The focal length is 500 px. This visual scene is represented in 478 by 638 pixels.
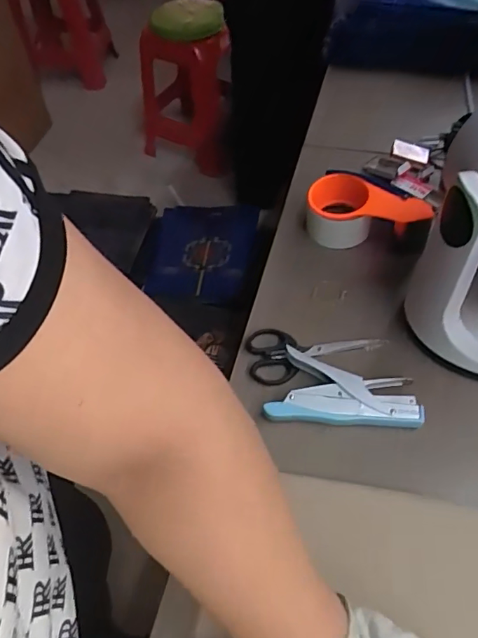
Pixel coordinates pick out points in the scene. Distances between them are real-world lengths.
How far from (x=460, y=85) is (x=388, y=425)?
830mm

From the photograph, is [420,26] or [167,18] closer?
[420,26]

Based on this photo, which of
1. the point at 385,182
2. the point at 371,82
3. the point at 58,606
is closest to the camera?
the point at 58,606

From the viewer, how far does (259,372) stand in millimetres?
537

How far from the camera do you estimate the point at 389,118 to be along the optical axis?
3.630ft

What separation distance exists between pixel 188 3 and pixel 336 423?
5.960 feet

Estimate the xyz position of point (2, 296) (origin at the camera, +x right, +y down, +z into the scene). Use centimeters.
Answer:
(-7.1, -0.7, 15.1)

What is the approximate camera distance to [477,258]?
1.466 feet

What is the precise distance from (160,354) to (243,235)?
1444 millimetres

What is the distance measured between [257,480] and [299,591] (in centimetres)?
8.5

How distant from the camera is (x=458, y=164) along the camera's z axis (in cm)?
46.7

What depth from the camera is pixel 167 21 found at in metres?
1.841

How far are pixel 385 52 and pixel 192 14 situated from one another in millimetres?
1112

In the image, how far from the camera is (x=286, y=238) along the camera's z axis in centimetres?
69.2

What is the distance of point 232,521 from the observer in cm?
24.7

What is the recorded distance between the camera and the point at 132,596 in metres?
1.332

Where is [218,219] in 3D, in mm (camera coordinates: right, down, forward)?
(-70, -338, 1704)

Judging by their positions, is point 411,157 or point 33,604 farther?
point 411,157

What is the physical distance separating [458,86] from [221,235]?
2.794ft

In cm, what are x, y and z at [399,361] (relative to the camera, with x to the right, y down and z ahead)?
(17.3, 4.6, 54.3)

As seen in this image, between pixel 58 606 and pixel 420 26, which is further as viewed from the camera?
pixel 420 26

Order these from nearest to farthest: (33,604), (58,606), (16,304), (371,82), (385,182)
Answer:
(16,304) < (33,604) < (58,606) < (385,182) < (371,82)

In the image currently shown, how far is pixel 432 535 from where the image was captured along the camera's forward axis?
505 millimetres
